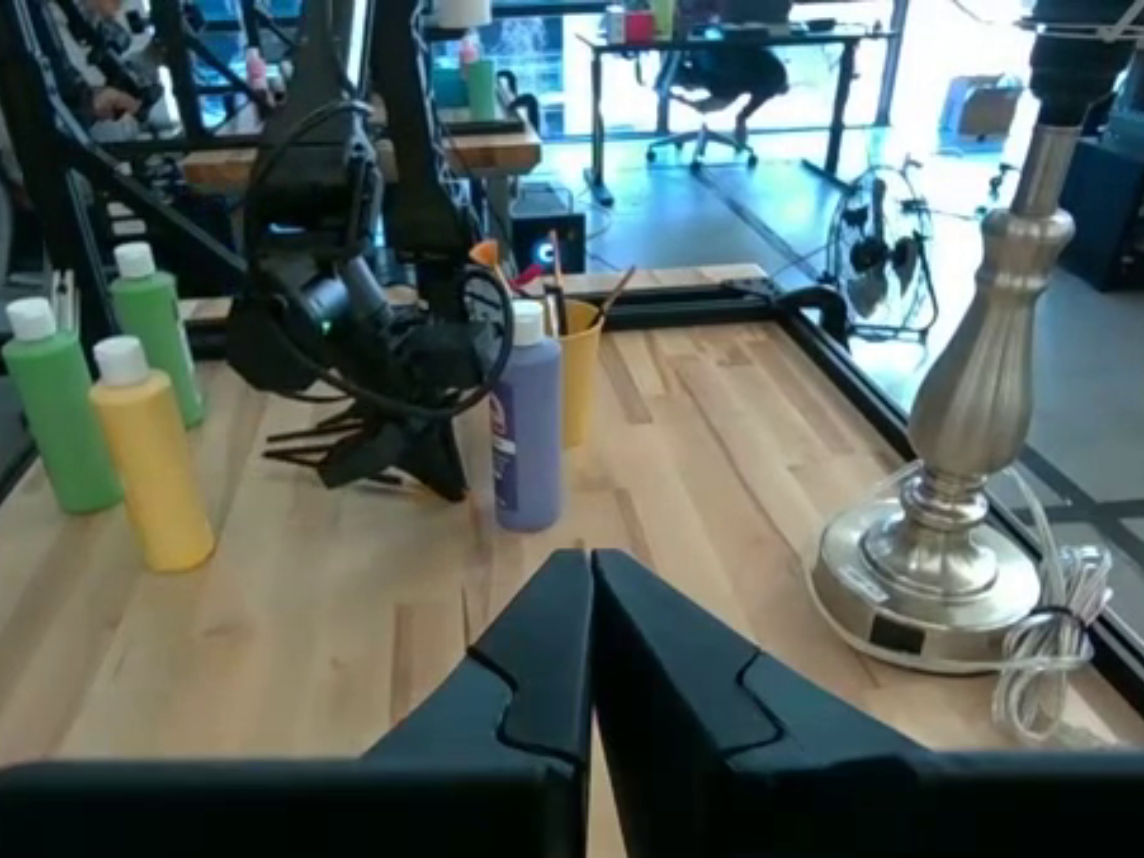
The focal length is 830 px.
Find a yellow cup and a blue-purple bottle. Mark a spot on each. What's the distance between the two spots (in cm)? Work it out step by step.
Yellow cup: at (584, 376), depth ≈ 66.4 cm
Blue-purple bottle: at (526, 397), depth ≈ 54.2 cm
Difference in the image plane ≈ 5.2 cm
Depth difference = 66.4 - 54.2 = 12.2 cm
Straight-line distance = √(difference in the image plane² + depth difference²) = √(5.2² + 12.2²) = 13.3 cm
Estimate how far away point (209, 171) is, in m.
1.651
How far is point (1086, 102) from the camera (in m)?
0.355
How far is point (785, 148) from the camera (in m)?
4.230
